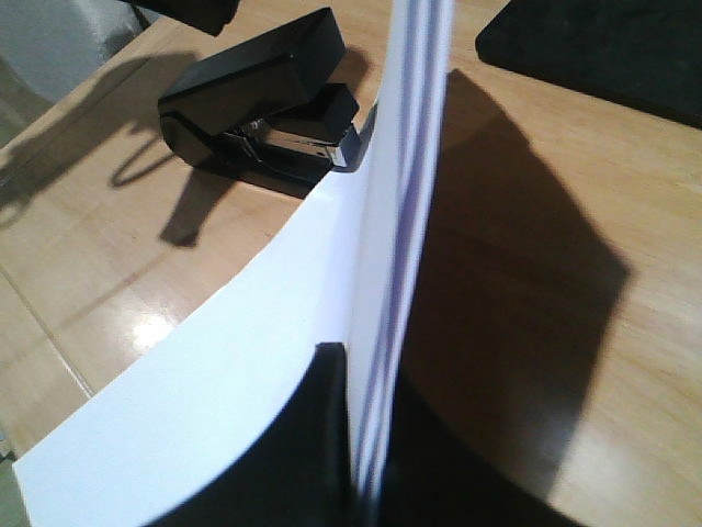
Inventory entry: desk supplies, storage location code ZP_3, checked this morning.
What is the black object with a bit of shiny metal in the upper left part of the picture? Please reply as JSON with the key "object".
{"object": "stapler"}
Let me know the depth of the stapler located at 263,99. No need to be exact.
about 22 centimetres
Which one is more in the foreground, the spot at pixel 147,385 or the sheets located at 385,276?
the sheets located at 385,276
The stapler located at 263,99 and the sheets located at 385,276: distance? No need to be exact.
about 14 centimetres
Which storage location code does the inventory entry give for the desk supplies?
The storage location code is ZP_3.
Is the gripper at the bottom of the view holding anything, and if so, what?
Yes, it appears to be holding some white sheets of paper.
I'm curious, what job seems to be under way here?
It looks like some sheets of paper are being stapled together.
